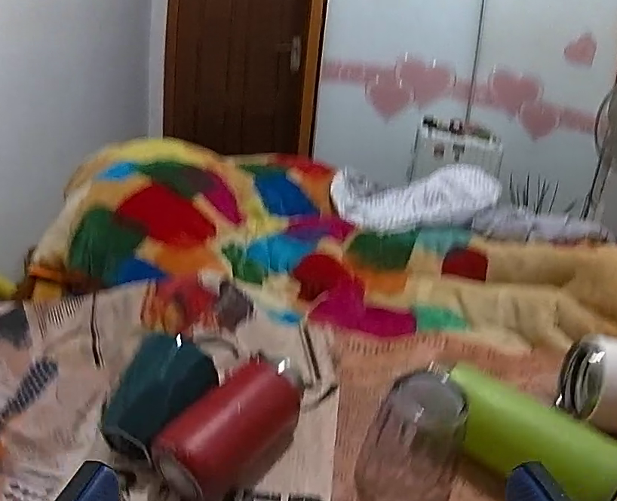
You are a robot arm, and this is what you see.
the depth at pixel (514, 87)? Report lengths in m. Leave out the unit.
1.986
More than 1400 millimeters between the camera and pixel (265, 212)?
Nope
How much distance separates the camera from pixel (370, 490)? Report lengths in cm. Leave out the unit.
28.8
